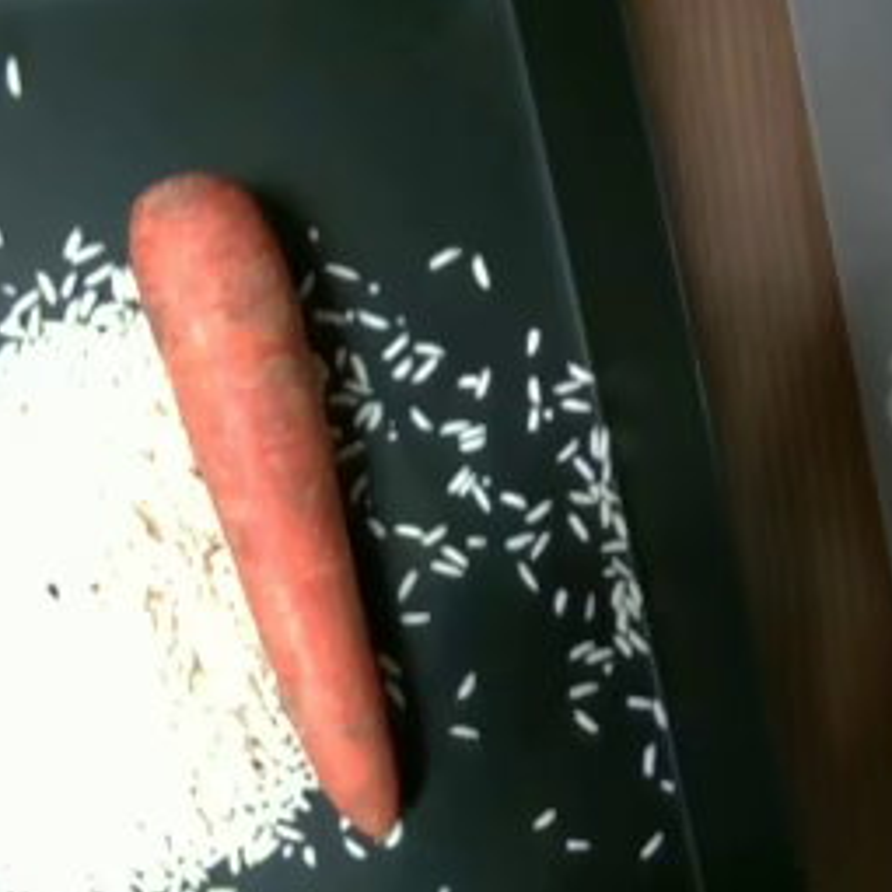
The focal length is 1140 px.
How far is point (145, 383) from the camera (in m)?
0.233
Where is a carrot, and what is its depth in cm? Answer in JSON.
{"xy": [264, 466], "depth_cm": 21.8}
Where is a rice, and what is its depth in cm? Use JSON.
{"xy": [22, 673], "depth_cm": 23.2}
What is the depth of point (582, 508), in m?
0.258
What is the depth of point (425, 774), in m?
0.253
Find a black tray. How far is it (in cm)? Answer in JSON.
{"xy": [470, 82], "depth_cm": 24.5}
